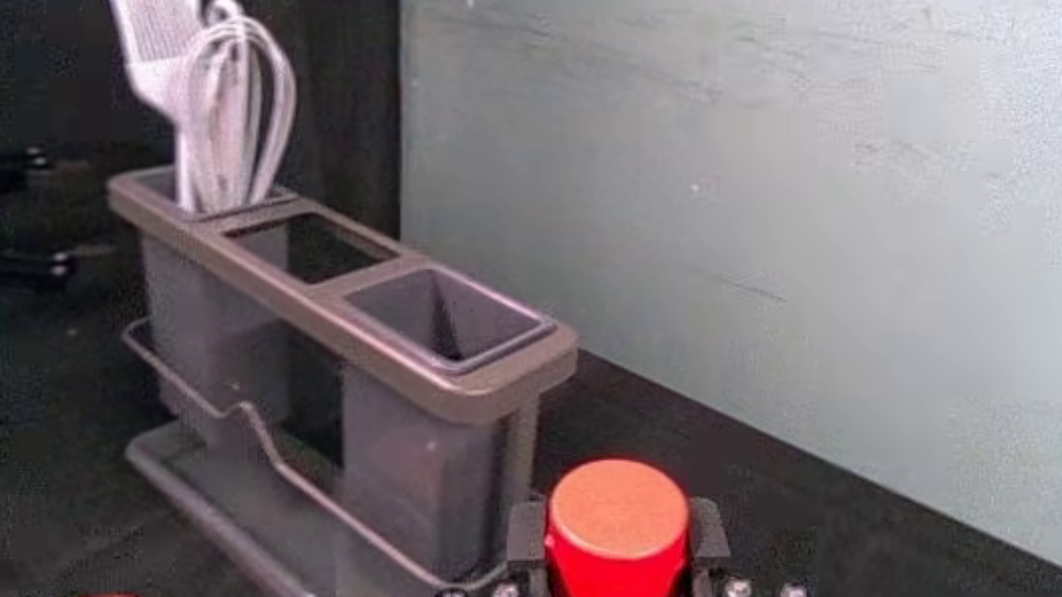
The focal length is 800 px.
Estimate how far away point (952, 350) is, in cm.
73.8
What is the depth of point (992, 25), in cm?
64.0
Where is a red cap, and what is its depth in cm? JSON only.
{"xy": [616, 539], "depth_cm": 13.3}
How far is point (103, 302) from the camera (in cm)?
54.6
